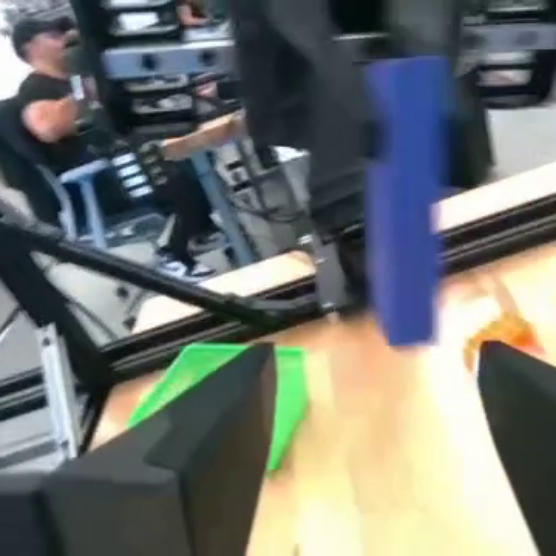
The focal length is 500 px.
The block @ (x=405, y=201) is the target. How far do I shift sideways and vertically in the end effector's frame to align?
Right by 0.7 centimeters, up by 2.7 centimeters

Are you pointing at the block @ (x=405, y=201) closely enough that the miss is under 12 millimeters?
No

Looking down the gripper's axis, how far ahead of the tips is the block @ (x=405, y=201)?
3.5 centimeters

